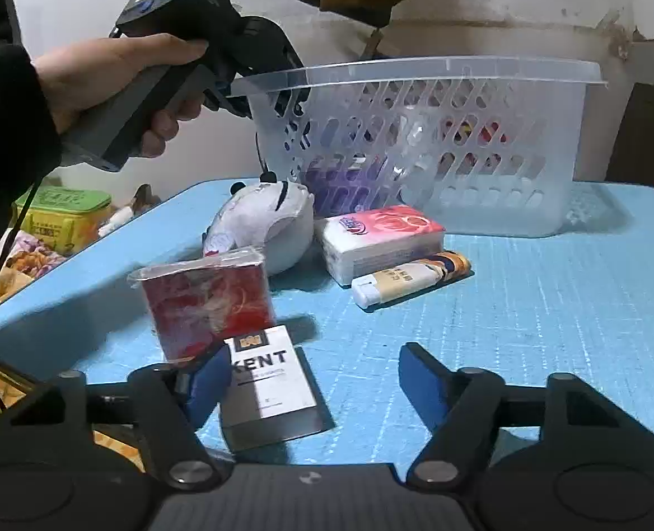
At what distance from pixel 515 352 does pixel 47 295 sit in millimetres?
320

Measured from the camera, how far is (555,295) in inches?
8.28

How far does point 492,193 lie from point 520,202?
0.022m

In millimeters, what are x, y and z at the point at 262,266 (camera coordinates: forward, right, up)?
(179, -28, -1)

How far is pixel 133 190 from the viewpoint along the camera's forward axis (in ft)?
3.486

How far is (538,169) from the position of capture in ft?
0.830

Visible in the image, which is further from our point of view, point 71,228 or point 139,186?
point 139,186

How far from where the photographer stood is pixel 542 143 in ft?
0.791

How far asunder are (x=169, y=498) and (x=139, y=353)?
0.175 m

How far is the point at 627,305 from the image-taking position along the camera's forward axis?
0.190 m

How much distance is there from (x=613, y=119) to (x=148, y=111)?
1.293 meters

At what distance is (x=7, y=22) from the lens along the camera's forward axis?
75.0 centimetres

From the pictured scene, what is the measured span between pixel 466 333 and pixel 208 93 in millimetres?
246

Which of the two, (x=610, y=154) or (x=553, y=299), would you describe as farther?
(x=610, y=154)

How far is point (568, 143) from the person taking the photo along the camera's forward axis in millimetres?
240

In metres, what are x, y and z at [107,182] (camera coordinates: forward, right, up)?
(1.048, -0.618, 0.232)

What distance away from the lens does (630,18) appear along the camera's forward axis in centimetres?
85.2

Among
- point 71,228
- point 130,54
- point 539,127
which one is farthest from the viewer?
point 71,228

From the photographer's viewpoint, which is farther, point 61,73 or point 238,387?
point 61,73

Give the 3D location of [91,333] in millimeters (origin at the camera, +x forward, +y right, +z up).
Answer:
(224, -143, -42)

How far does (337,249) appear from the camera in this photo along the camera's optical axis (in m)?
0.234

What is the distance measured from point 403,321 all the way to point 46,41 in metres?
1.232

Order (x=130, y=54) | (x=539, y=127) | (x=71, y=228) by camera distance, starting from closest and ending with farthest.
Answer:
(x=130, y=54)
(x=539, y=127)
(x=71, y=228)
